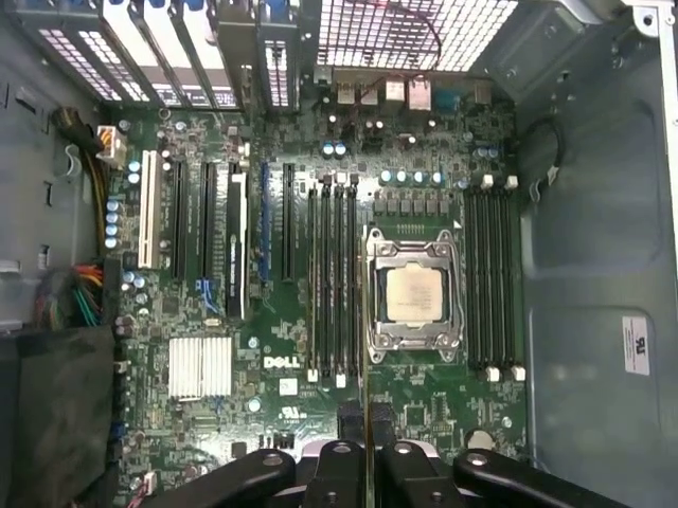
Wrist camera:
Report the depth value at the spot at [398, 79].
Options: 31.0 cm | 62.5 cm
31.0 cm

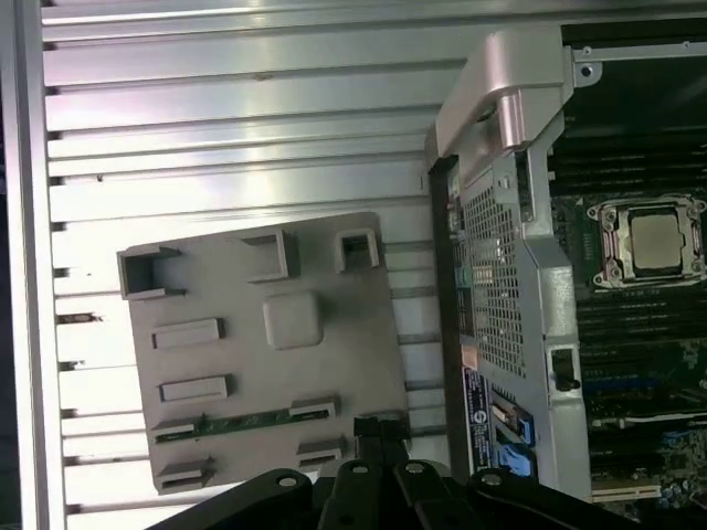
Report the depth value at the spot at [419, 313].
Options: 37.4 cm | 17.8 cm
37.4 cm

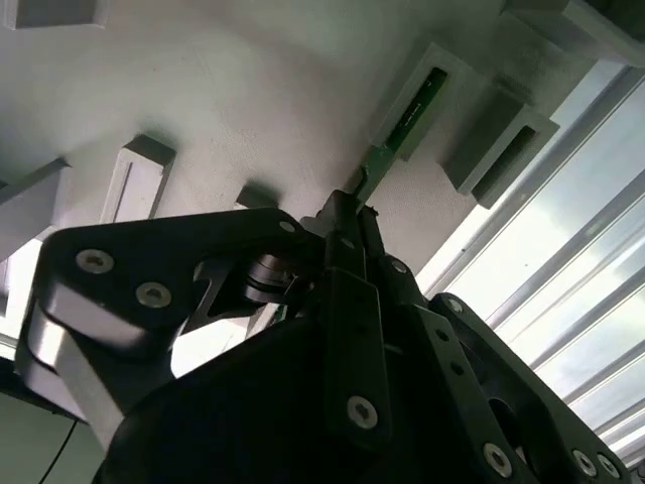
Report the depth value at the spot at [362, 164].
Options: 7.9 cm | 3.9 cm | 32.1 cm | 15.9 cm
15.9 cm

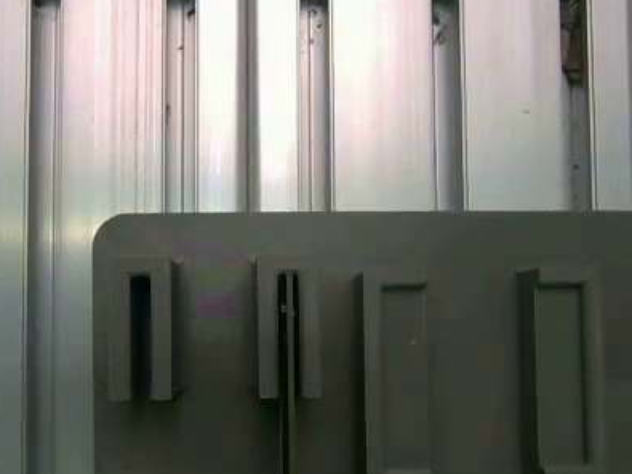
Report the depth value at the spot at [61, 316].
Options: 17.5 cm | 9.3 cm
17.5 cm

